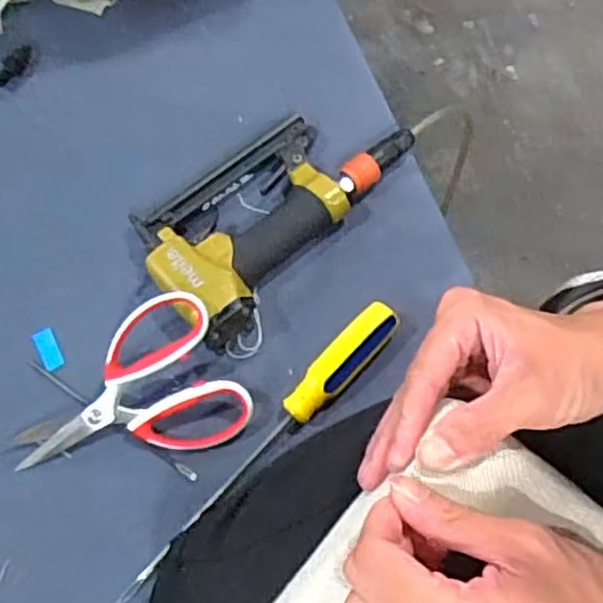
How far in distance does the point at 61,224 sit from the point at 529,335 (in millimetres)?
436

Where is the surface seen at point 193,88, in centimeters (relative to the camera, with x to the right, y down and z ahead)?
(-10.3, -20.2, 67.4)

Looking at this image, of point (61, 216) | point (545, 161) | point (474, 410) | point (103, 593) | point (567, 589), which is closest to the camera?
point (567, 589)

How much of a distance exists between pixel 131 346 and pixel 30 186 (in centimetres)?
18.0

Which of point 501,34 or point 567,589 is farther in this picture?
point 501,34

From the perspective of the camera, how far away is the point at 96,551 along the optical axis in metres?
0.526

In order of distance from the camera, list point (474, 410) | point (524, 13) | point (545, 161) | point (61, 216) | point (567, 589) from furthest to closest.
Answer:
point (524, 13) > point (545, 161) > point (61, 216) > point (474, 410) > point (567, 589)

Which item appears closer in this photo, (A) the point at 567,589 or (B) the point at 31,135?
(A) the point at 567,589

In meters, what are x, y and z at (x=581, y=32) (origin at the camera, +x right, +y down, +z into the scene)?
(0.619, -0.594, 1.591)

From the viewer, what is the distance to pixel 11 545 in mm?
524

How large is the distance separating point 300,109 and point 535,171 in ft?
3.149

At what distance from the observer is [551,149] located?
150.1 centimetres

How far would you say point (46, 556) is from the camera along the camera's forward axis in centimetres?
52.1

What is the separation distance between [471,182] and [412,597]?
1.284m

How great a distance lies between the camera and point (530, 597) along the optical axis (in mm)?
280

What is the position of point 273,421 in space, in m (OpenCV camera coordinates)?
(-0.022, 0.095, 0.562)

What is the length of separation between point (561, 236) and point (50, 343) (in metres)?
1.162

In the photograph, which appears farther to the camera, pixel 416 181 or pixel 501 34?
pixel 501 34

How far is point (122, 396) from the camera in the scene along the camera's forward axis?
0.567m

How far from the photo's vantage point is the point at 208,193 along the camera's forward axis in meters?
0.624

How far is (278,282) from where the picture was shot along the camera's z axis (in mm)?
595

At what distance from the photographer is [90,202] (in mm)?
627

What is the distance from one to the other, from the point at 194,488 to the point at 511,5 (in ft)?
4.939
